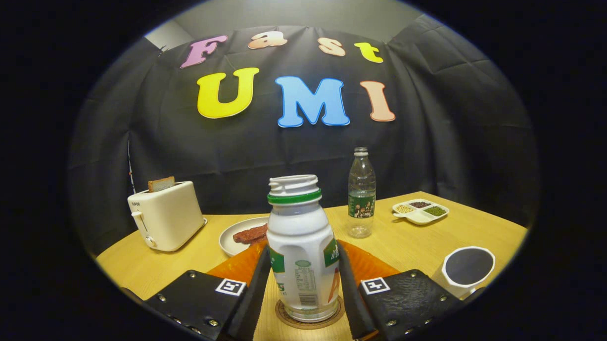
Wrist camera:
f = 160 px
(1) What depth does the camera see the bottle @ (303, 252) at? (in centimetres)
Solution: 9.3 centimetres
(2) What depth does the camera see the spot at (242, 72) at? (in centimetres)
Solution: 62.7 centimetres
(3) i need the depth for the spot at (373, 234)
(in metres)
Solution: 0.332 metres
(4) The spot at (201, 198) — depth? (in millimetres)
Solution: 608 millimetres
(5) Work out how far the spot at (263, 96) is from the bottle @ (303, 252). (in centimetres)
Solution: 74.0 centimetres
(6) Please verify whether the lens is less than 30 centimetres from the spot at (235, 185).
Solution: nope
